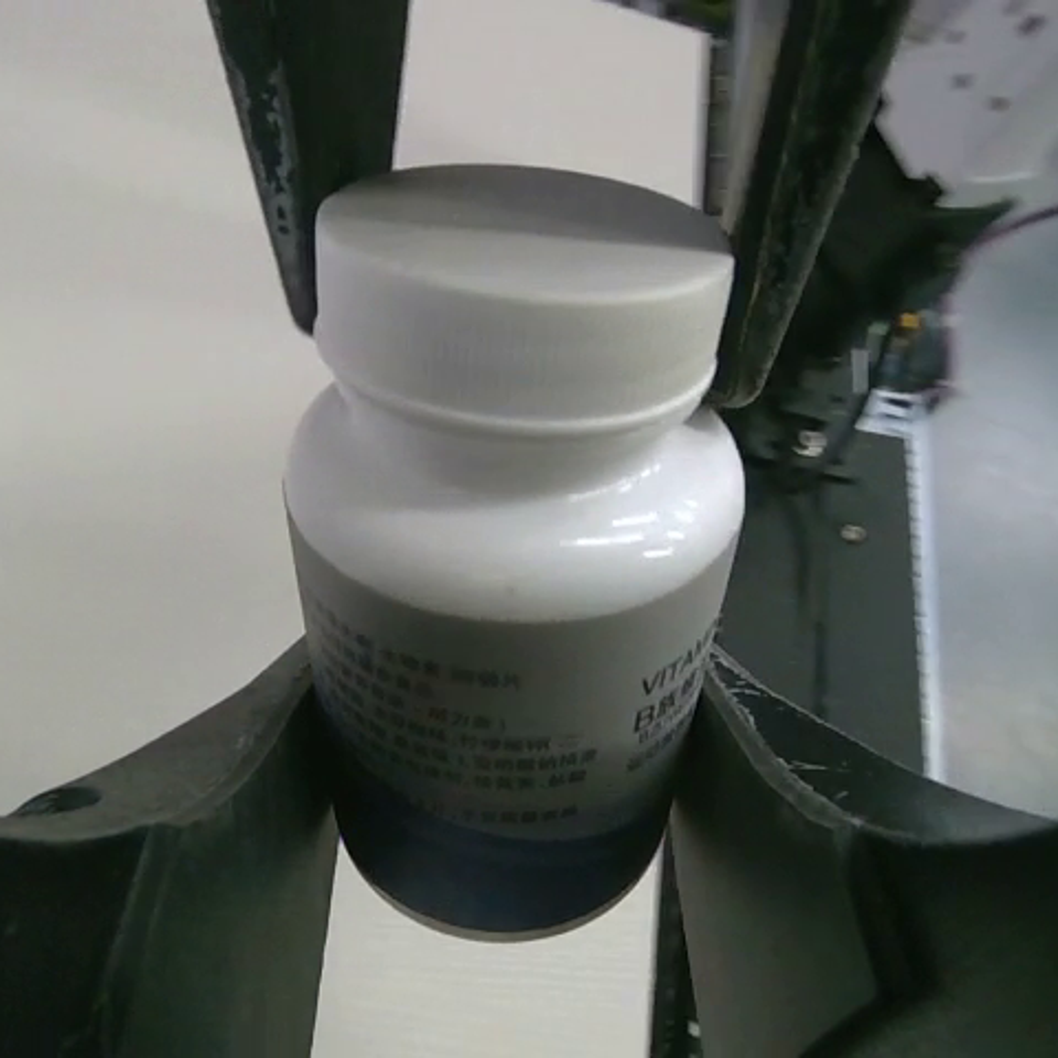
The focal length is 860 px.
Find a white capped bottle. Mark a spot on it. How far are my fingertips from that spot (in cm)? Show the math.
Where the fingertips would meet: pixel (512, 638), depth ~ 14.9 cm
White capped bottle: pixel (512, 552), depth ~ 8.0 cm
Forward = object depth - fingertip depth = 8.0 - 14.9 = -6.9 cm
Right of the fingertips ~ 0.1 cm
Down from the fingertips ~ -1.6 cm
Straight-line distance = sqrt(forward**2 + right**2 + down**2) = sqrt((-6.9)**2 + 0.1**2 + (-1.6)**2) = 7.1 cm
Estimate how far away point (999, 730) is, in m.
0.45
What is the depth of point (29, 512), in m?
0.38
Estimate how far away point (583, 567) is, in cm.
8.1
